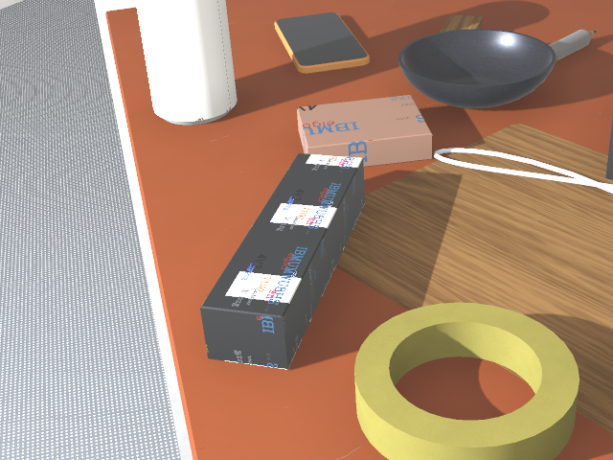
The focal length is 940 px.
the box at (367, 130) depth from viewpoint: 71.6 cm
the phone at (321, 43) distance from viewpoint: 92.3 cm
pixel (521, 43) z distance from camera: 83.2 cm
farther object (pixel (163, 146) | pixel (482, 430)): Pixel (163, 146)
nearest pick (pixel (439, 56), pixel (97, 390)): Pixel (439, 56)
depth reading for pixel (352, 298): 56.9 cm
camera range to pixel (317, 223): 57.5 cm
